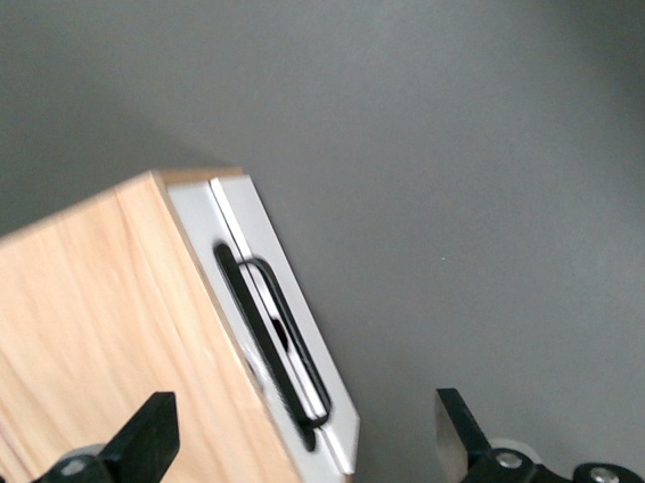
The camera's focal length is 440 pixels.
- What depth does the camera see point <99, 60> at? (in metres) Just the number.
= 0.524
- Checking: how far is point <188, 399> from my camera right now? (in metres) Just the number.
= 0.345
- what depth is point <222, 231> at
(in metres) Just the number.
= 0.403
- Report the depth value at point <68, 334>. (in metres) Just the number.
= 0.350
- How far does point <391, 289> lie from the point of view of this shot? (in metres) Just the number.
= 0.522
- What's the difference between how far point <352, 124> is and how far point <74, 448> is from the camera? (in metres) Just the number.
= 0.128
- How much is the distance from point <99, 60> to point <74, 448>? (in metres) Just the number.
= 0.418
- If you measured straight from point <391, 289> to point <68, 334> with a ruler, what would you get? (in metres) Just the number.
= 0.331
